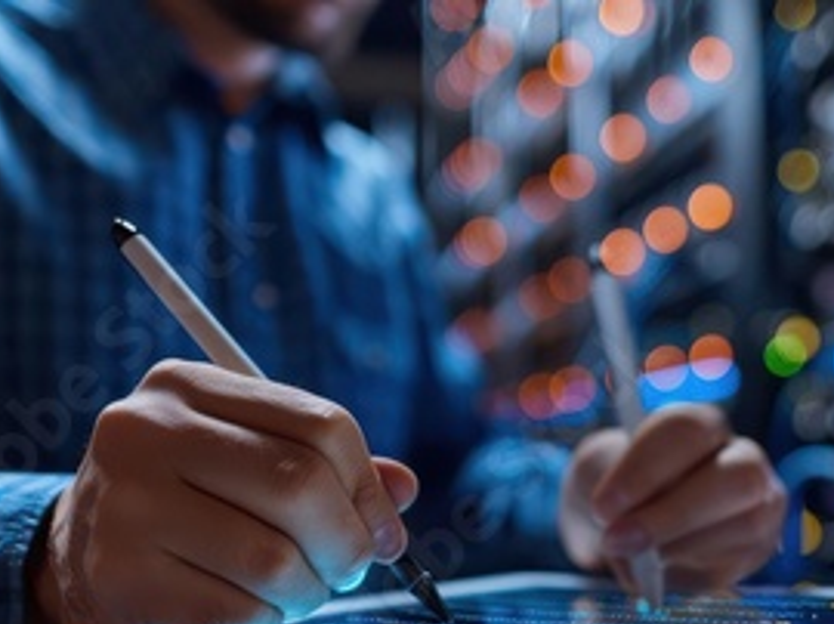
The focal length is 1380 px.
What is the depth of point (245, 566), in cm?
34.3
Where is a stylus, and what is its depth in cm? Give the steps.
Position in the image: (236, 362)
Edges: (112, 220), (449, 619)
Apparent span = √((449 − 112)² + (619 − 220)²) = 522 px
True span ≈ 14.9 cm
Distance = focal length × true span / apparent span = 1380 × 14.9 / 522 = 39.4 cm
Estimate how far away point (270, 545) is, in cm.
34.3
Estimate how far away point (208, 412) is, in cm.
35.2
